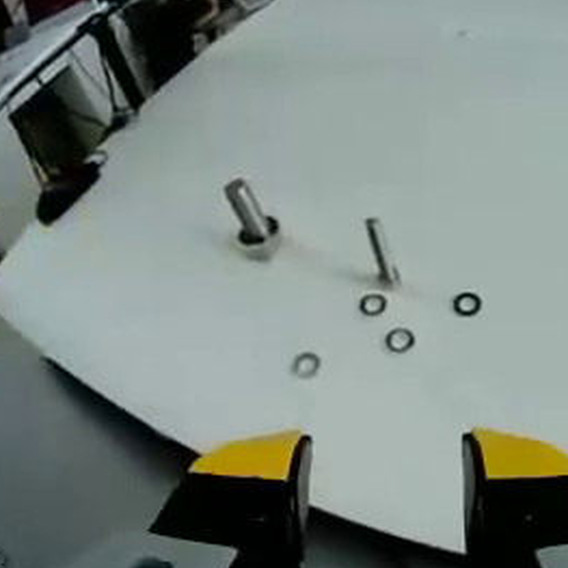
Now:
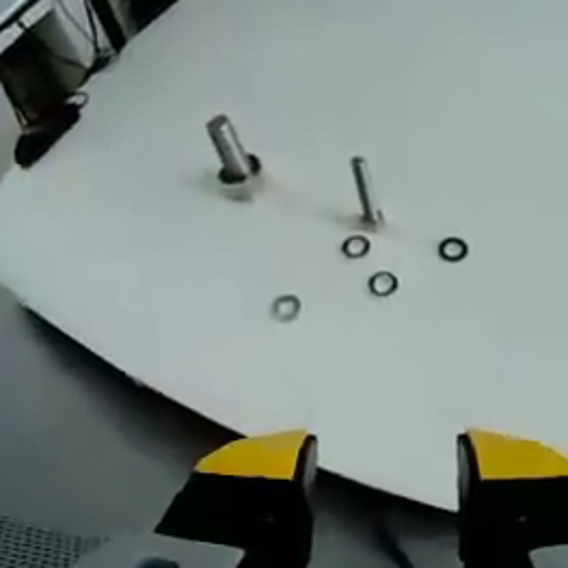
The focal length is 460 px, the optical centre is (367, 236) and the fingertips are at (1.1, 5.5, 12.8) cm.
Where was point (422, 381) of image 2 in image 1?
[438, 432]
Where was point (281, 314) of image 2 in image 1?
[302, 371]
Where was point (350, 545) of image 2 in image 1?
out of view
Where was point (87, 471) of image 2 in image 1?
[113, 520]
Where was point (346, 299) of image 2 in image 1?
[364, 355]
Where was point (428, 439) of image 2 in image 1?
[441, 484]
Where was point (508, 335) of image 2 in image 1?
[521, 384]
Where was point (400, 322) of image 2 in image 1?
[417, 377]
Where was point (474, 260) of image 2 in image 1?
[487, 313]
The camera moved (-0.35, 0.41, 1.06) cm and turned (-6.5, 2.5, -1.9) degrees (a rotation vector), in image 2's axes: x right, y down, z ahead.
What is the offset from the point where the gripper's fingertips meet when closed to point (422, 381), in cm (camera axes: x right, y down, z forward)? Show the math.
In image 1: (438, 432)
Lens distortion: too large to triangulate
Depth by eye ≈ 24.2 cm
Right of the camera ≈ 3.0 cm
Down from the camera ≈ 8.0 cm
From the fingertips = (right, down, depth) − fingertips = (3.0, 8.0, 24.2) − (1.1, 5.5, 12.8) = (1.9, 2.5, 11.4) cm
Between the fingers? no
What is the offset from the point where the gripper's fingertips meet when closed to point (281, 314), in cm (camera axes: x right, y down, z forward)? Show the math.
In image 1: (302, 371)
Lens distortion: small
With the camera's turn undone = (302, 371) rotated by (6.5, -2.5, 1.9) degrees = (280, 314)
Disparity in x = 280 − 281 = -1 px, too small to triangulate
Depth by eye ≈ 28.2 cm
Right of the camera ≈ -5.4 cm
Down from the camera ≈ 4.9 cm
From the fingertips = (right, down, depth) − fingertips = (-5.4, 4.9, 28.2) − (1.1, 5.5, 12.8) = (-6.5, -0.6, 15.4) cm
Between the fingers? no
